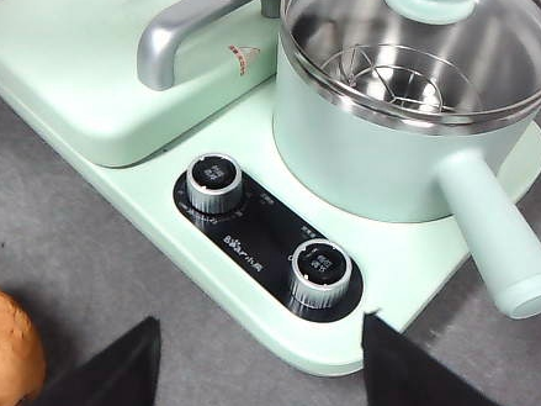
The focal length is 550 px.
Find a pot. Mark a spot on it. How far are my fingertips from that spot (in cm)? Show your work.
Where the fingertips would meet: pixel (264, 334), depth ≈ 12.3 cm
Pot: pixel (415, 78), depth ≈ 37.1 cm
Forward = object depth − fingertip depth = 37.1 − 12.3 = 24.8 cm
Right of the fingertips ≈ 10.3 cm
Down from the fingertips ≈ -11.1 cm
Straight-line distance = √(forward² + right² + down²) = √(24.8² + 10.3² + (-11.1)²) = 29.1 cm
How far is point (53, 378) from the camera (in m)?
0.329
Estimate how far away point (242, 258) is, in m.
0.319
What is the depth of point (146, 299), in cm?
36.2
